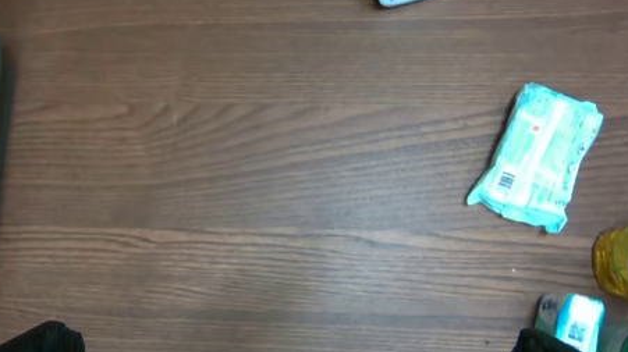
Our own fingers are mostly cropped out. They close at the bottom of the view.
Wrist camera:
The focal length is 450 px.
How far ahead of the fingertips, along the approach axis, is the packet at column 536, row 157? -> approximately 11.4 in
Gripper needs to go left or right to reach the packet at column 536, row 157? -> right
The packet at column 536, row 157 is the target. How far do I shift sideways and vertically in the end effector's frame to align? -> 8.3 in to the right; 2.9 in down
